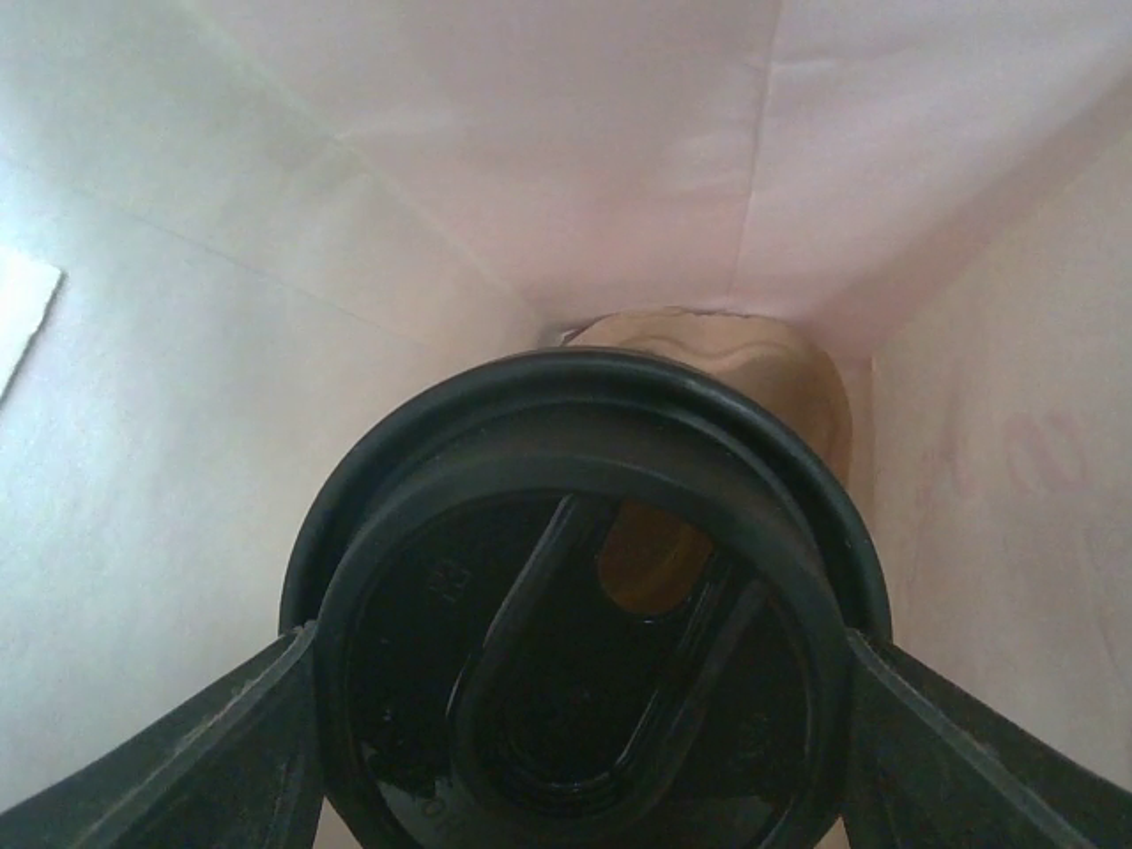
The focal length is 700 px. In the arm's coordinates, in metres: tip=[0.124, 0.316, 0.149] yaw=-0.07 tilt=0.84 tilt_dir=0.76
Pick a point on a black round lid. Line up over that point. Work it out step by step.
Black round lid: at (584, 579)
Spot straight below the gripper: (579, 667)
Error right in the image ≈ -0.005 m
Error up in the image ≈ 0.013 m
Image right, in the arm's axes = (cos(yaw), sin(yaw)) = (cos(-0.07), sin(-0.07)) = (0.998, -0.070)
Image up, in the arm's axes = (-sin(yaw), cos(yaw)) = (0.070, 0.998)
Move = error right * image right + error up * image up = -0.005 * (0.998, -0.070) + 0.013 * (0.070, 0.998) = (-0.004, 0.013) m
Goal = tip + move = (0.124, 0.316) + (-0.004, 0.013) = (0.120, 0.329) m
Distance to move = sqrt((-0.004)^2 + 0.013^2) = 0.014 m
Lined up before the move (within 0.02 m)? 0.014 < 0.02, so yes
